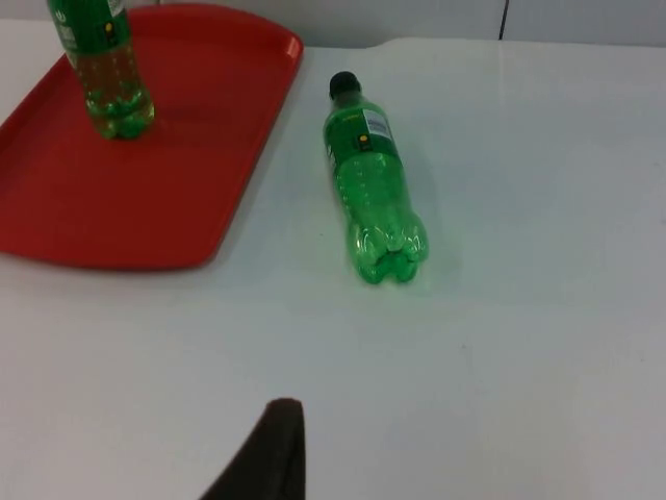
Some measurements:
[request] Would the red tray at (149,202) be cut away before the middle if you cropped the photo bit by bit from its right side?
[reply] no
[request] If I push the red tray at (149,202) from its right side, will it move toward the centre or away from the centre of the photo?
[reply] away from the centre
